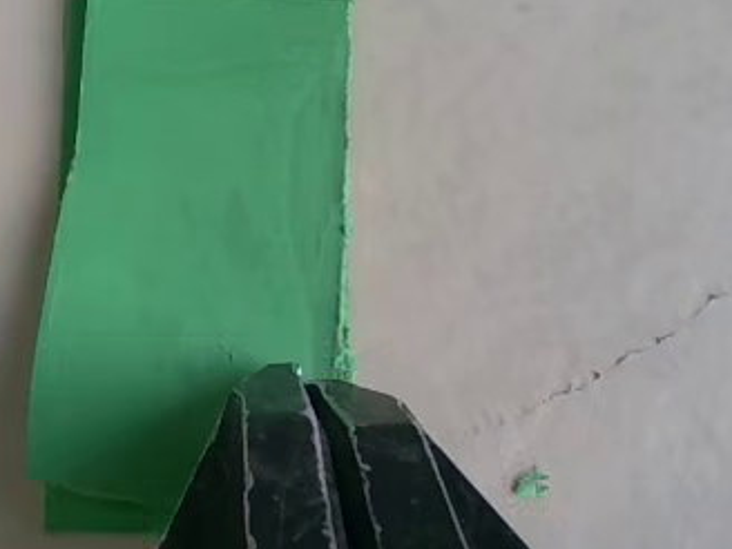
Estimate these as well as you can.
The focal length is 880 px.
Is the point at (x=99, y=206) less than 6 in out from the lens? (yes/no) Yes.
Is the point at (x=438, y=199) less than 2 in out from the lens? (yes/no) No.
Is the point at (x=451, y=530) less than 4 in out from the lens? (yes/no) Yes.
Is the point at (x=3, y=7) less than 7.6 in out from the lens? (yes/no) Yes.
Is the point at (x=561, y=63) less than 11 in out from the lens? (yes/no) Yes.
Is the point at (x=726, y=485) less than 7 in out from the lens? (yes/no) Yes.
